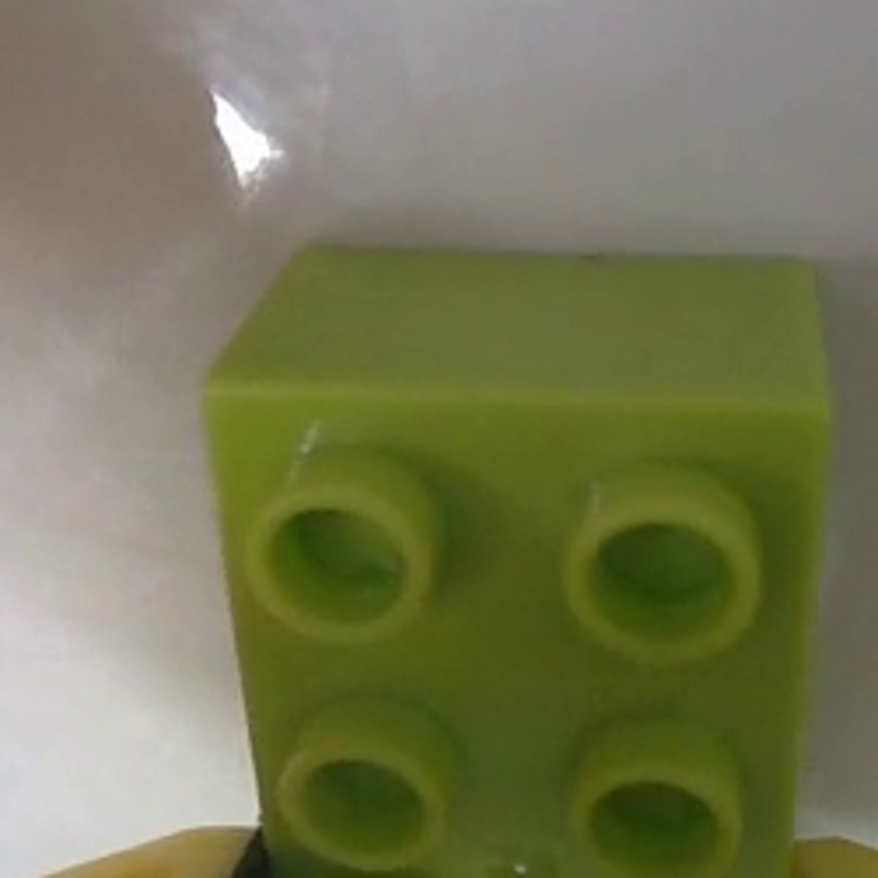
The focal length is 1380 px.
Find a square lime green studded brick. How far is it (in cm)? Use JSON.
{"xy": [526, 480], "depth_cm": 7.0}
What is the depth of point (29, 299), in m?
0.091
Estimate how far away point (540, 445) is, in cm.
6.9
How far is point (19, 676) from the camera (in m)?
0.107
